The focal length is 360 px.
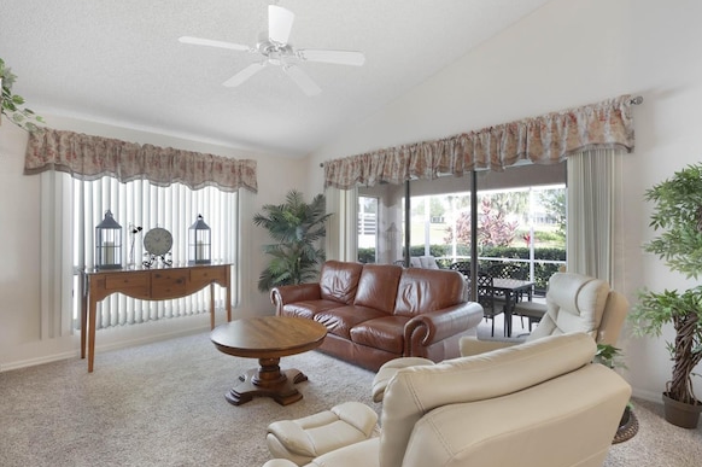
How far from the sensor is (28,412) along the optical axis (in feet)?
8.15

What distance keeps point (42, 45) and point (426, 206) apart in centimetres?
379

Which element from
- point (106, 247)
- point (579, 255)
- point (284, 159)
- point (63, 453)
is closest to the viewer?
point (63, 453)

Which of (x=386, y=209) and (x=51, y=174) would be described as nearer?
(x=51, y=174)

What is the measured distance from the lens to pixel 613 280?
9.50 feet

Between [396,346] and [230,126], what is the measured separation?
3139 mm

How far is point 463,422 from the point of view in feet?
2.55

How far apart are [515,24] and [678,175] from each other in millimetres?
2019

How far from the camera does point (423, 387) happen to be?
2.71ft

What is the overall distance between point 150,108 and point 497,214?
3740 mm

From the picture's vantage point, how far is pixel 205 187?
15.0 feet

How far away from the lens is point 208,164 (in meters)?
4.45

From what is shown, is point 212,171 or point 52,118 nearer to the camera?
point 52,118

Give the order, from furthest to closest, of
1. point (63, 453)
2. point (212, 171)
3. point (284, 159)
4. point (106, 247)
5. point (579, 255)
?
point (284, 159), point (212, 171), point (106, 247), point (579, 255), point (63, 453)

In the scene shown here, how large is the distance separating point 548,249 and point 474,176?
3.29 ft

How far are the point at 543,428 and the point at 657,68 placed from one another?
308 centimetres

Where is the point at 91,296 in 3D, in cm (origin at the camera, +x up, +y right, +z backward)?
(-55, -229, -318)

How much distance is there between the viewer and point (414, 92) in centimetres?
420

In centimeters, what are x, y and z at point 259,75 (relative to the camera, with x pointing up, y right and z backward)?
(155, -89, -352)

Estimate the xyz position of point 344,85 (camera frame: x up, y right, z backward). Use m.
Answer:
(1.61, -0.07, -3.90)

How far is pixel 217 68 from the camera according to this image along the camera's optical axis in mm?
3268

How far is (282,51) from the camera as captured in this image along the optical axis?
7.37 ft
